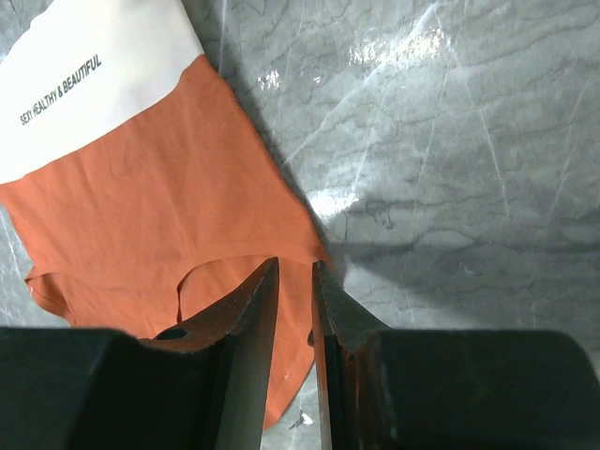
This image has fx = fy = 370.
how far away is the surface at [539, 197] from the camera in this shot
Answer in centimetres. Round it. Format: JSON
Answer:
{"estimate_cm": 11}
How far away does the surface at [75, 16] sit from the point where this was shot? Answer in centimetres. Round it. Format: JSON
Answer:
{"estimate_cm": 20}
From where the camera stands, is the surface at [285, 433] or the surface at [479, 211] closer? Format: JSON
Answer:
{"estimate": "surface at [479, 211]"}
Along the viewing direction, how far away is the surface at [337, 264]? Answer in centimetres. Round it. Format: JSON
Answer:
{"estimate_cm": 16}
